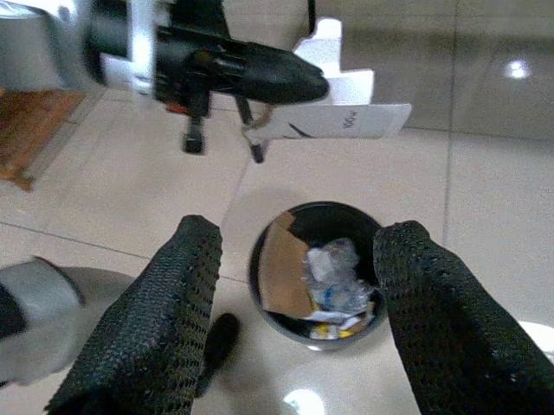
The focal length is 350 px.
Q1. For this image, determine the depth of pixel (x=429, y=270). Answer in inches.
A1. Its depth is about 2.9 inches.

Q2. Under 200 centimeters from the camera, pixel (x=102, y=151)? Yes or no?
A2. yes

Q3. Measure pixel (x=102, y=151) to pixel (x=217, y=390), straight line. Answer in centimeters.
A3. My estimate is 80.4 centimeters.

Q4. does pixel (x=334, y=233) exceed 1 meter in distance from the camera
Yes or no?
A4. no

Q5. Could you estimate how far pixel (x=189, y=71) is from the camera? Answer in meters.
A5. Its depth is about 0.200 meters.

